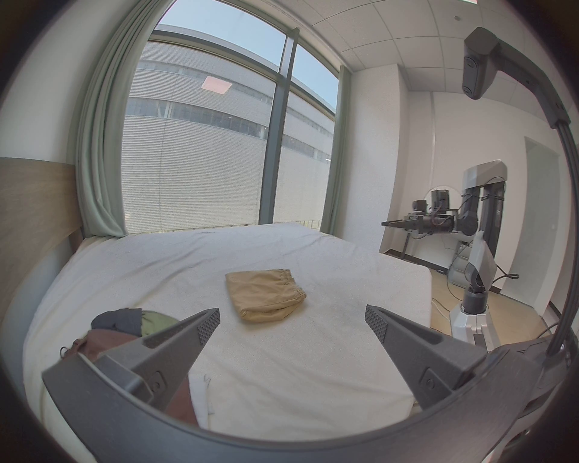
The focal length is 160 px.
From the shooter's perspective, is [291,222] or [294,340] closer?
[294,340]

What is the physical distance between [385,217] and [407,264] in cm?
102.2

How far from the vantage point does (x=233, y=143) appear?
129.8 centimetres

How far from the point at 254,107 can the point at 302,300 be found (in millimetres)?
1740

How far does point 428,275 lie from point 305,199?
1.598m

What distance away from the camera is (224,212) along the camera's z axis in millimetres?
1436

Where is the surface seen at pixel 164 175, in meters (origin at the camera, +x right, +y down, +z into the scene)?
(-0.962, -0.435, 0.970)

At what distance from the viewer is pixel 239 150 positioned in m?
1.360

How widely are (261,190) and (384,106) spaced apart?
2021mm

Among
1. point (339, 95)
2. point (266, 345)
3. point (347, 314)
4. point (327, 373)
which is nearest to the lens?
point (327, 373)

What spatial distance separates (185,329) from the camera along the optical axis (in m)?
0.060

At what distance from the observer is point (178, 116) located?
34.95 inches

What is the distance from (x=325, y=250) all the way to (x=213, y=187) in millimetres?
1092

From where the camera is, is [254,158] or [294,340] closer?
[294,340]

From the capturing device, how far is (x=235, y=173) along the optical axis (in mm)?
1403

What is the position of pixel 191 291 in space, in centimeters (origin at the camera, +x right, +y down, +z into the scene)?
(-34.2, 20.6, 47.1)

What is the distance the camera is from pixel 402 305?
52.3 cm

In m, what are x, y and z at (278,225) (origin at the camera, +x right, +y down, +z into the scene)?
(-0.112, -0.075, 1.652)

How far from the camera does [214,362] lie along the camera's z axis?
26.5 cm

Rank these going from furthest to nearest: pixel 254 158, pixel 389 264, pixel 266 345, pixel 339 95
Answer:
pixel 339 95 → pixel 254 158 → pixel 389 264 → pixel 266 345

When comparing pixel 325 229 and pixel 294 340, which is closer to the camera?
pixel 294 340

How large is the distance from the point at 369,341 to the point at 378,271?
53.6 centimetres

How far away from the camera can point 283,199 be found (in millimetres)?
1789
